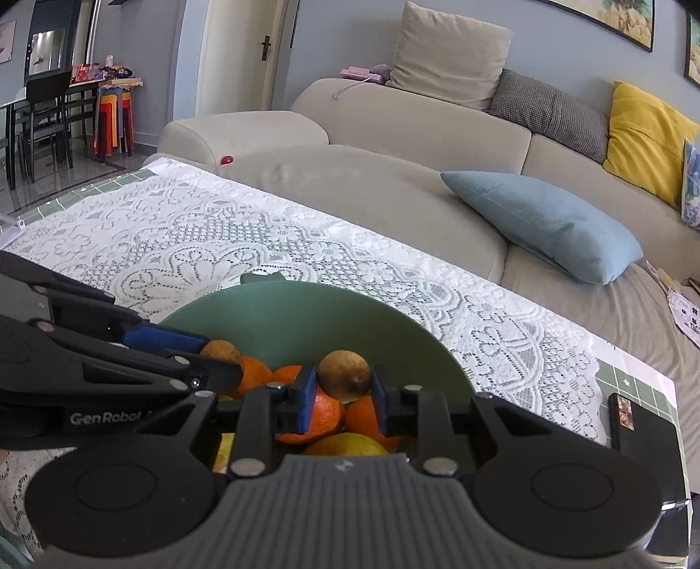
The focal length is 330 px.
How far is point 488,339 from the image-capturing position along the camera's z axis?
0.350m

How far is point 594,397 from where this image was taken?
0.957ft

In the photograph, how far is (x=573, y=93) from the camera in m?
0.873

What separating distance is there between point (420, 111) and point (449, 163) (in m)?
0.242

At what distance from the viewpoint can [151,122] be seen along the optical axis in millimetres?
2008

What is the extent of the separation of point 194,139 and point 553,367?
0.978 meters

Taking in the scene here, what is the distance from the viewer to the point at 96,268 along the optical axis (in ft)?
1.075

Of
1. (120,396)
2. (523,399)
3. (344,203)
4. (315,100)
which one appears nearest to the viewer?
(120,396)

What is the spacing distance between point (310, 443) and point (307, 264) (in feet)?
0.900

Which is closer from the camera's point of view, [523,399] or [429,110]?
[523,399]

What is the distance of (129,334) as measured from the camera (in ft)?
0.448

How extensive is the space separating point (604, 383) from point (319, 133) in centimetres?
123.3

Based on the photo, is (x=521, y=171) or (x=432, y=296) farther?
(x=521, y=171)

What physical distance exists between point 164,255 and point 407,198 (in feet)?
1.647

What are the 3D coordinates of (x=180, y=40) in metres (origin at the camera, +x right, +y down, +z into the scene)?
(-1.152, -1.773, 1.542)

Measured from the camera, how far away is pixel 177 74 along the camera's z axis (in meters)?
1.710

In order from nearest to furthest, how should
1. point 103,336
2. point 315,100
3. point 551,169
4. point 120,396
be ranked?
point 120,396 → point 103,336 → point 551,169 → point 315,100

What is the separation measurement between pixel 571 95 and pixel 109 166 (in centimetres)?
294.7

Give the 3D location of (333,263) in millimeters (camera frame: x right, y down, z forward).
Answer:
(-16, -41, 425)

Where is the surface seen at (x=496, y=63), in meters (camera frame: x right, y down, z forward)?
(0.585, -0.894, 0.933)

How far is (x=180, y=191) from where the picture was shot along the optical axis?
556 mm

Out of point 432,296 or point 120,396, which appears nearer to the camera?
point 120,396

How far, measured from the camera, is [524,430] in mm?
68
